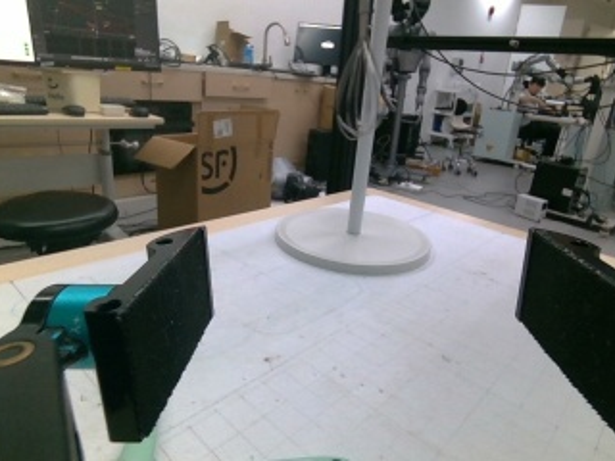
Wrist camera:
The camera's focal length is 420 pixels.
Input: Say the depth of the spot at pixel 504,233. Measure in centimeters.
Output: About 65.5 cm
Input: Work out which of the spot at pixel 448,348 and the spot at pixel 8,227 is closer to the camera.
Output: The spot at pixel 448,348
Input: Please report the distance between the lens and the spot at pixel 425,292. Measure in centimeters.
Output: About 44.2 cm
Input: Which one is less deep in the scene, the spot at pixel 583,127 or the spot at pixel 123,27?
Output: The spot at pixel 123,27
